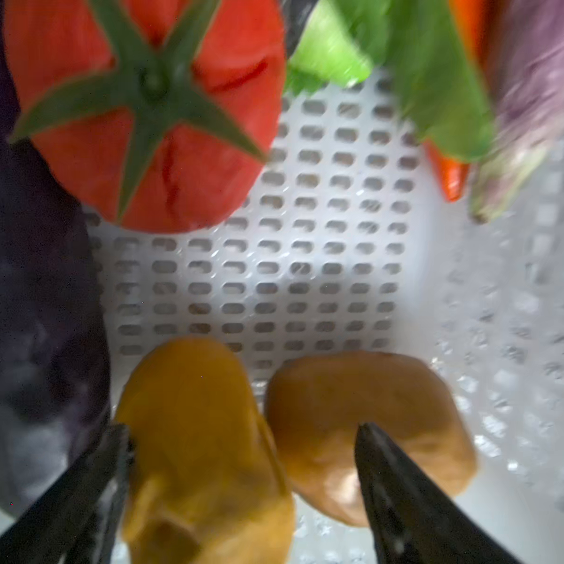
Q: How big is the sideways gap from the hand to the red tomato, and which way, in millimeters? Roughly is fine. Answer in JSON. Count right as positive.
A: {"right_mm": -10}
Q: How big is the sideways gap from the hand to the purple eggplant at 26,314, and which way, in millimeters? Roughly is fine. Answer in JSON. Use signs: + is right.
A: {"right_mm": -66}
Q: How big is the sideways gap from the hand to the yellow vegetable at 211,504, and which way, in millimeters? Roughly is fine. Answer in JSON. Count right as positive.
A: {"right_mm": -8}
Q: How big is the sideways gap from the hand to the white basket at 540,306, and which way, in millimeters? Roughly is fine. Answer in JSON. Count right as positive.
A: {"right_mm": 107}
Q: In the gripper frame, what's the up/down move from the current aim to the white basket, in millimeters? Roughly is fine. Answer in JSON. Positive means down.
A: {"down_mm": -24}
